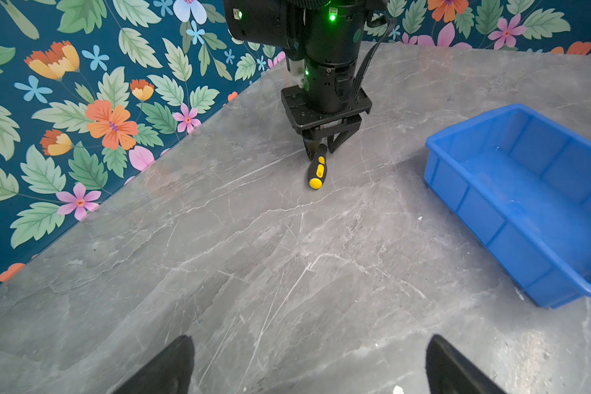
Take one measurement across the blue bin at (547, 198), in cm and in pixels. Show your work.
Physical size ≈ 15.8 cm
Edges: (509, 273), (583, 137)
Size in pixels = √((583 − 509)² + (273 − 137)²) = 155 px
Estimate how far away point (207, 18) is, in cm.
49.1
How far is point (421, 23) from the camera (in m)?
0.583
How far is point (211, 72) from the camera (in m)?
0.534
